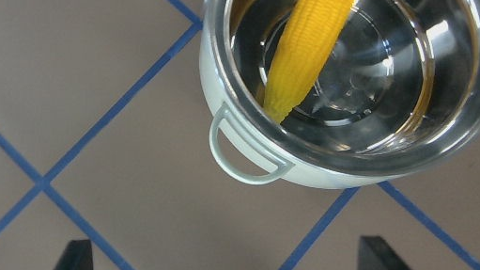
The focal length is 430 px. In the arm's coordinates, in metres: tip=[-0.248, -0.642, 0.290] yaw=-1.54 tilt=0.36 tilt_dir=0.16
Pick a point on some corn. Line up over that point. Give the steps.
Corn: at (319, 14)
Where the gripper would land: (214, 218)
Offset right in the picture ~ 0.095 m
Offset up in the picture ~ 0.176 m
Picture right, in the arm's axes = (cos(yaw), sin(yaw)) = (cos(-1.54), sin(-1.54)) = (0.031, -1.000)
Picture up, in the arm's axes = (-sin(yaw), cos(yaw)) = (1.000, 0.031)
Move = offset right * picture right + offset up * picture up = 0.095 * (0.031, -1.000) + 0.176 * (1.000, 0.031) = (0.179, -0.090) m
Target = tip + move = (-0.248, -0.642) + (0.179, -0.090) = (-0.069, -0.732) m
Length of the move = sqrt(0.179**2 + (-0.090)**2) = 0.200 m
Already lined up (within 0.02 m)? 0.200 >= 0.02, so no
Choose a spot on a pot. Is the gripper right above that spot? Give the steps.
Pot: at (394, 103)
Where the gripper would land: (214, 218)
Offset right in the picture ~ 0.172 m
Offset up in the picture ~ 0.106 m
Picture right, in the arm's axes = (cos(yaw), sin(yaw)) = (cos(-1.54), sin(-1.54)) = (0.031, -1.000)
Picture up, in the arm's axes = (-sin(yaw), cos(yaw)) = (1.000, 0.031)
Move = offset right * picture right + offset up * picture up = 0.172 * (0.031, -1.000) + 0.106 * (1.000, 0.031) = (0.111, -0.169) m
Target = tip + move = (-0.248, -0.642) + (0.111, -0.169) = (-0.137, -0.811) m
Length of the move = sqrt(0.111**2 + (-0.169)**2) = 0.202 m
Lined up (within 0.02 m)? 0.202 >= 0.02, so no
